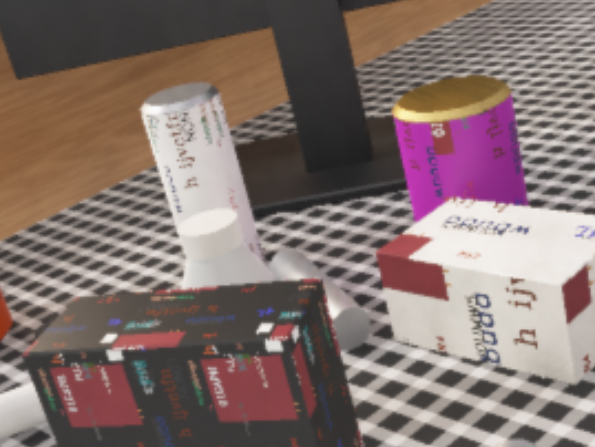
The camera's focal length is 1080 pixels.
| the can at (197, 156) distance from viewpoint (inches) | 28.0 |
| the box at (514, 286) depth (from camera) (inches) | 21.3 |
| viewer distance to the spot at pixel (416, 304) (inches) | 23.6 |
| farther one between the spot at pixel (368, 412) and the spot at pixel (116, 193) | spot at pixel (116, 193) |
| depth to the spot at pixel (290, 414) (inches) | 12.2 |
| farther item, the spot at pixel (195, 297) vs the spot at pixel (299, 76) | spot at pixel (299, 76) |
